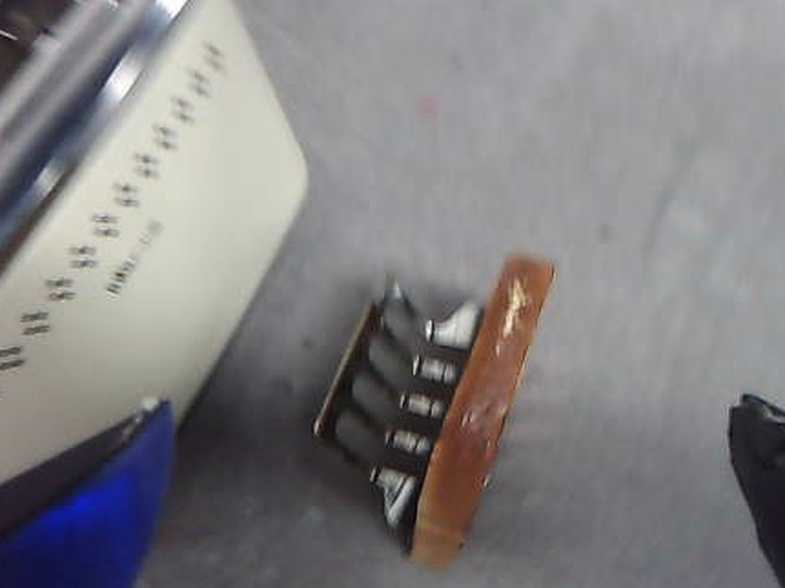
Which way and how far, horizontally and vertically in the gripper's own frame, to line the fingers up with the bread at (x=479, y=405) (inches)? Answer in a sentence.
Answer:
Aligning the claw with the bread at (x=479, y=405) in the tool frame takes 0.3in right and 2.6in down.
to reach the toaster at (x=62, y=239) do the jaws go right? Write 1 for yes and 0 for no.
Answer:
0
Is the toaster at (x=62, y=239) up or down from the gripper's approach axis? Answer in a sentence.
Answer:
For pointing at the toaster at (x=62, y=239), the required vertical shift in the tool frame is down.
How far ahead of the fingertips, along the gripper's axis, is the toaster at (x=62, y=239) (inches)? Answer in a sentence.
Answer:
The along-axis distance from the fingertips to the toaster at (x=62, y=239) works out to 6.3in.
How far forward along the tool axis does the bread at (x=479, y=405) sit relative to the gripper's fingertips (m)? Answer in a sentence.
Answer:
Along the gripper's pointing direction, the bread at (x=479, y=405) lies ahead of the fingertips by 0.129m.
